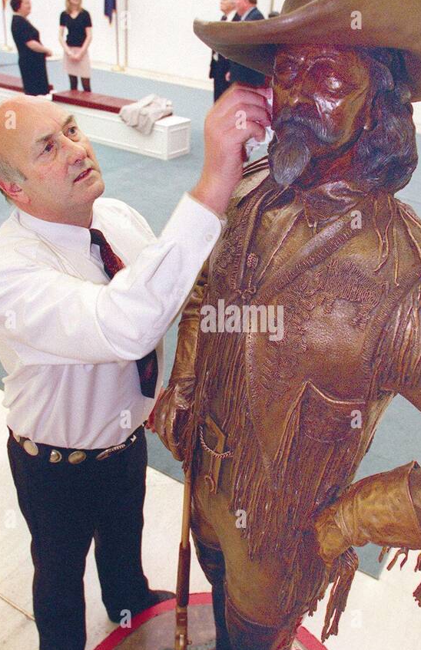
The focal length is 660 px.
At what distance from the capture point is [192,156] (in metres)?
8.82

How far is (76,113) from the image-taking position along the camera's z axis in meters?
9.16

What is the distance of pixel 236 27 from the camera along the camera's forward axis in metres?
1.18

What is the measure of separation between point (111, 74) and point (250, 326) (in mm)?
13722

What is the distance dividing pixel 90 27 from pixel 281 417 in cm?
970

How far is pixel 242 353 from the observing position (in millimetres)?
1501

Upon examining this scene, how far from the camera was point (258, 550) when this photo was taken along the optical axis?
161 centimetres

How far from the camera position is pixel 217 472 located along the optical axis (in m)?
1.68

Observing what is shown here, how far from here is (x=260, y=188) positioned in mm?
1527

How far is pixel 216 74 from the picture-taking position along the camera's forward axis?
9.35 meters

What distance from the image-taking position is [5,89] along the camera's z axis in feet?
32.1

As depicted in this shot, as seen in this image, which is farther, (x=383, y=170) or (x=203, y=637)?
(x=203, y=637)

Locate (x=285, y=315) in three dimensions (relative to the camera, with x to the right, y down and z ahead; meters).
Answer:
(0.16, -0.02, 1.39)

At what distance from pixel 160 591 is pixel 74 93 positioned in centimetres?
805

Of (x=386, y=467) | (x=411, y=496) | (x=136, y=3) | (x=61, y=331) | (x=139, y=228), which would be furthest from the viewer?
(x=136, y=3)

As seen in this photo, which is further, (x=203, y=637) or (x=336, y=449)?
(x=203, y=637)

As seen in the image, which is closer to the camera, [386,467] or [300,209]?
[300,209]

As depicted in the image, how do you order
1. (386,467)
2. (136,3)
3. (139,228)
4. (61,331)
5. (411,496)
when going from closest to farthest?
(411,496) → (61,331) → (139,228) → (386,467) → (136,3)

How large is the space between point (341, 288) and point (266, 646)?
3.57 ft

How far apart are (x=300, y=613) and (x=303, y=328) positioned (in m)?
0.87

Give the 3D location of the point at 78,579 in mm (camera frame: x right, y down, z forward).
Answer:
(-451, 875, 2233)

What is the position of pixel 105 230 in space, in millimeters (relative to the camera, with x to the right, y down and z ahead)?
(-324, -292, 2073)

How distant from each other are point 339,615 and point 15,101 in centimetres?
153
